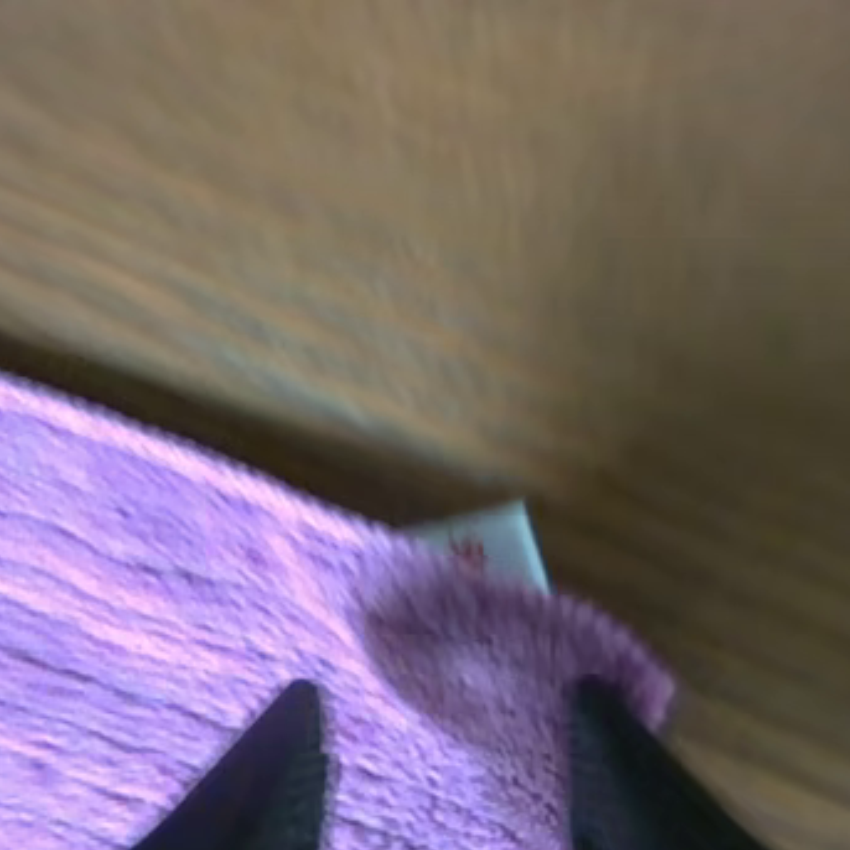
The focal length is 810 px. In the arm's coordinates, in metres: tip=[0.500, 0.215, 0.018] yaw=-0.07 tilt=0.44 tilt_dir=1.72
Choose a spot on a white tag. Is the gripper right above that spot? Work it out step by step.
White tag: at (484, 536)
Going straight down, the gripper lands at: (448, 693)
Offset right in the image ≈ 0.005 m
Offset up in the image ≈ 0.021 m
Image right, in the arm's axes = (cos(yaw), sin(yaw)) = (cos(-0.07), sin(-0.07)) = (0.998, -0.070)
Image up, in the arm's axes = (-sin(yaw), cos(yaw)) = (0.070, 0.998)
Move = offset right * image right + offset up * image up = 0.005 * (0.998, -0.070) + 0.021 * (0.070, 0.998) = (0.006, 0.021) m
Target = tip + move = (0.500, 0.215) + (0.006, 0.021) = (0.506, 0.236) m
Length of the move = sqrt(0.006^2 + 0.021^2) = 0.022 m
Lined up (within 0.02 m)? 0.022 >= 0.02, so no
